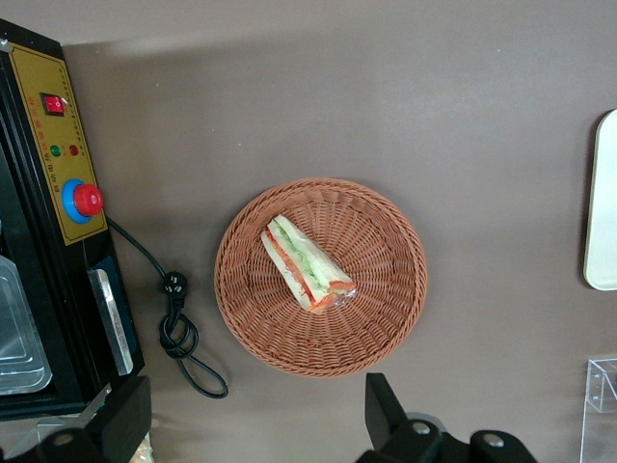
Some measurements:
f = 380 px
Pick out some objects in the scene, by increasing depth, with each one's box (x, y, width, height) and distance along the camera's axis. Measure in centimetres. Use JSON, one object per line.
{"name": "black toaster oven", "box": [0, 20, 144, 400], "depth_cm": 43.0}
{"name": "clear plastic container", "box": [0, 256, 52, 139], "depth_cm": 45.7}
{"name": "wrapped sandwich", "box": [261, 215, 95, 98], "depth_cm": 47.0}
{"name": "brown wicker basket", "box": [215, 178, 212, 199], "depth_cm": 54.4}

